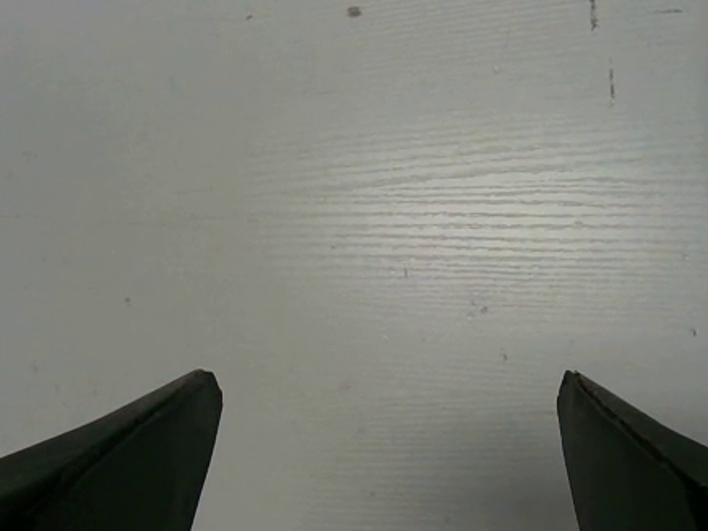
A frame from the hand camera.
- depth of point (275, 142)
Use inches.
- Depth: 12.8 in.
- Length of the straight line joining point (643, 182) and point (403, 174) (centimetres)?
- About 10.8 cm.
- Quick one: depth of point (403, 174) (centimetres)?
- Approximately 30.3 cm.
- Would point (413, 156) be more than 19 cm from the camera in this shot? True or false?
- true
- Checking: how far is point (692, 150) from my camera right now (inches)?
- It's 10.4 in away.
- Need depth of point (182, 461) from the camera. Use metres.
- Point (182, 461) sits about 0.128 m away.
